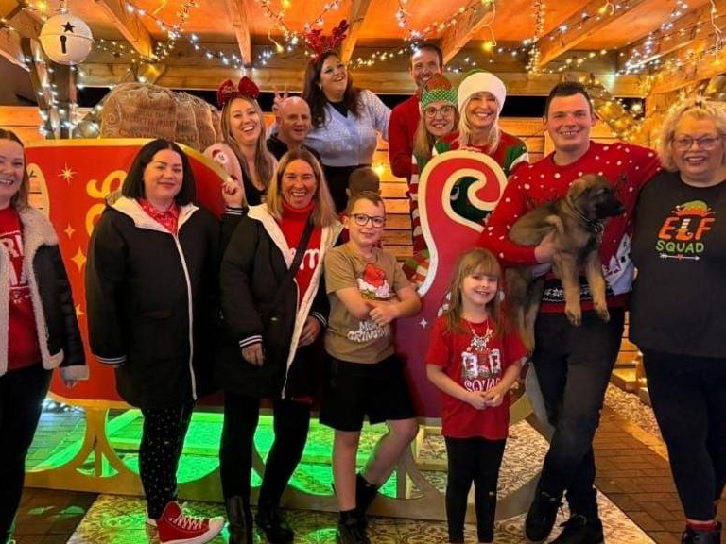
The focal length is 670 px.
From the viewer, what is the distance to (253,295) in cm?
265

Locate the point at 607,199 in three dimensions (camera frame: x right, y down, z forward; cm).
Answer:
(84, -25, 233)

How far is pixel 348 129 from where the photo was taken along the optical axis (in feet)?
11.9

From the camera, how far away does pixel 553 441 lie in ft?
8.55

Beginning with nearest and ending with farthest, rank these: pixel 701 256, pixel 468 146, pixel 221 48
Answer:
pixel 701 256, pixel 468 146, pixel 221 48

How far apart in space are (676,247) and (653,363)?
0.43 metres

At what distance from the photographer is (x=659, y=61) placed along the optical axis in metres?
7.15

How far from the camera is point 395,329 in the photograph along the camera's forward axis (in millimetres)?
2882

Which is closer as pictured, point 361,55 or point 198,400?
point 198,400

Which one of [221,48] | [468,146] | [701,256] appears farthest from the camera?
[221,48]

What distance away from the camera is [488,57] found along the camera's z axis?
287 inches

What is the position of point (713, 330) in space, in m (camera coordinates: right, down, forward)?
(1.17, 0.19, 2.27)

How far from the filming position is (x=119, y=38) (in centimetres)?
684

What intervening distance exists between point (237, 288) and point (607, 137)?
5.32 m

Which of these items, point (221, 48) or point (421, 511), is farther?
point (221, 48)

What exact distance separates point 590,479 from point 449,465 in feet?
2.10

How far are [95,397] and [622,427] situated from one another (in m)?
3.69

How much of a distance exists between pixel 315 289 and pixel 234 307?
1.10ft

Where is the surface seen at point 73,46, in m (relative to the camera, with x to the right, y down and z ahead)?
(-1.70, -1.32, 3.89)

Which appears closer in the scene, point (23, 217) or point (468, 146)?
point (23, 217)

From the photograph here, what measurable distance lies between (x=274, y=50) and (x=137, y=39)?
4.73 ft

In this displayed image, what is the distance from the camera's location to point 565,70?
24.2ft

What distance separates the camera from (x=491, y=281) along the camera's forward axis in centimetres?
249
